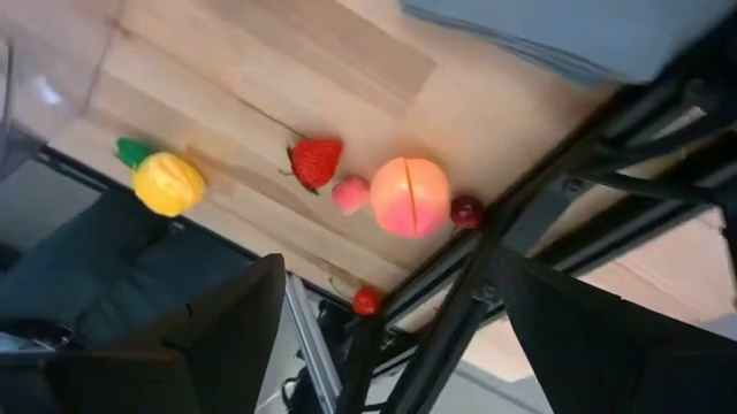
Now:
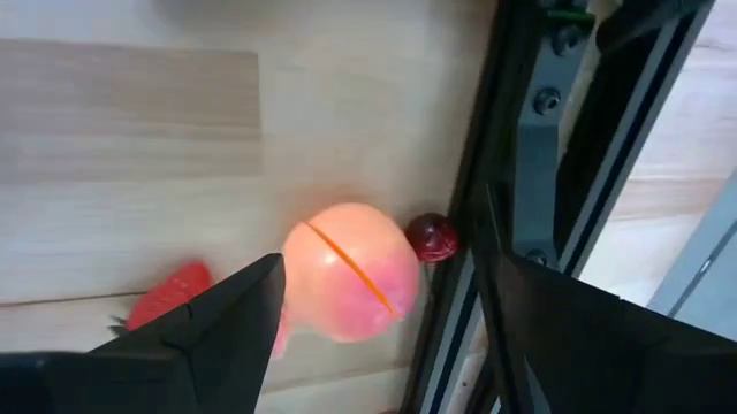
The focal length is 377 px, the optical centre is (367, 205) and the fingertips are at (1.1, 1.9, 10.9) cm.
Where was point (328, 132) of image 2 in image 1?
[448, 120]
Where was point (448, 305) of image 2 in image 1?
[452, 252]
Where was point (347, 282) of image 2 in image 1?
[403, 202]
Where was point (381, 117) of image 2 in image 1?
[482, 130]
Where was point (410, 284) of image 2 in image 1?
[435, 226]
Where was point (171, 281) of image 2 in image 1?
[322, 142]
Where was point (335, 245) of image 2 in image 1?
[410, 180]
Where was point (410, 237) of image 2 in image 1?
[453, 204]
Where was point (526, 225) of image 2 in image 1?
[513, 240]
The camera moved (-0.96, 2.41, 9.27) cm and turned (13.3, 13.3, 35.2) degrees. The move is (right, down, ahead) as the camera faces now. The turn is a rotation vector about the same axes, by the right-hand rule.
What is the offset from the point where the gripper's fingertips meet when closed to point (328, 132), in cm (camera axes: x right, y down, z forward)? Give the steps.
In image 1: (448, 120)
Lens distortion: small
Corrected for the turn = (448, 120) rotated by (-13.3, -13.3, -35.2) degrees = (328, 200)
Parallax in y = 200 - 132 = 68 px
Pixels from centre = 200 - 205 = -5 px
Depth = (focal length × move down - pixels from centre × move ahead) / parallax = (377 × 2.41 - (-5) × 9.27) / 68 = (908.57 - (-46.35)) / 68 = 954.92 / 68 = 14.0 cm
Right of the camera = (x - centre x) × depth / focal length = (328 - 367) × 14.0 / 377 = -1.4 cm
Down from the camera = (y - centre y) × depth / focal length = (132 - 205) × 14.0 / 377 = -2.7 cm
Offset = (right, down, depth) - fingertips = (-1.4, -2.7, 14.0) - (1.1, 1.9, 10.9) = (-2.5, -4.6, 3.1) cm
Would the fingertips close on that exact spot? no
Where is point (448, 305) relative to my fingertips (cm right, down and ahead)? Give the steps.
In image 1: (452, 252)
Lens distortion: small
Corrected for the turn = (452, 252) rotated by (-13.3, -13.3, -35.2) degrees = (408, 303)
Parallax in x = 408 - 448 = -40 px
Pixels from centre = 408 - 367 = 41 px
Depth = (focal length × move right - pixels from centre × move ahead) / parallax = (377 × (-0.96) - 41 × 9.27) / (-40) = (-361.92 - 380.07) / (-40) = -741.99 / (-40) = 18.5 cm
Right of the camera = (x - centre x) × depth / focal length = (448 - 367) × 18.5 / 377 = 4.0 cm
Down from the camera = (y - centre y) × depth / focal length = (305 - 205) × 18.5 / 377 = 4.9 cm
Offset = (right, down, depth) - fingertips = (4.0, 4.9, 18.5) - (1.1, 1.9, 10.9) = (2.9, 3.0, 7.6) cm
Would the fingertips close on that exact spot? no
